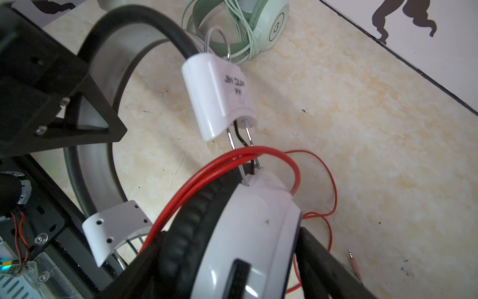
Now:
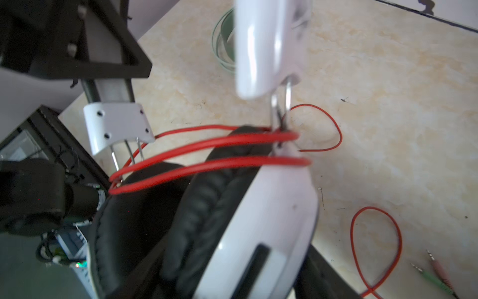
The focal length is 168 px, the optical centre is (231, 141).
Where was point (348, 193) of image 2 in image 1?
[296, 198]
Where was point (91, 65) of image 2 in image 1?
moved
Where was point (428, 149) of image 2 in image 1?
[363, 164]
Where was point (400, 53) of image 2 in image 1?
[356, 74]
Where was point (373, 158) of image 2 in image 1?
[320, 168]
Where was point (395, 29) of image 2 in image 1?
[356, 51]
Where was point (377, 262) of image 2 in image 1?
hidden
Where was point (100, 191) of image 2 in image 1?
[25, 181]
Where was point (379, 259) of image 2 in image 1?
hidden
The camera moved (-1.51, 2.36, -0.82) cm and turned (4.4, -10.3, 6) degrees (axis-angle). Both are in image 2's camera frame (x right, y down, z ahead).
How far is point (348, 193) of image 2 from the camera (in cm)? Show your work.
Same point in image 1: (296, 198)
Lens distortion: small
With the camera's turn undone = (296, 198) rotated by (-4.4, 10.3, -6) degrees = (344, 209)
Shift in y = 209 − 193 = 16 px
Pixels from centre = 209 − 141 = 68 px
Depth = (focal length × move down − pixels from centre × move ahead) / shift = (168 × 2.36 − 68 × (-0.82)) / 16 = (396.48 − (-55.76)) / 16 = 452.24 / 16 = 28.3 cm
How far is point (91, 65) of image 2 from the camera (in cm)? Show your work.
Same point in image 1: it moved, so can't triangulate
Depth by eye ≈ 11.3 cm
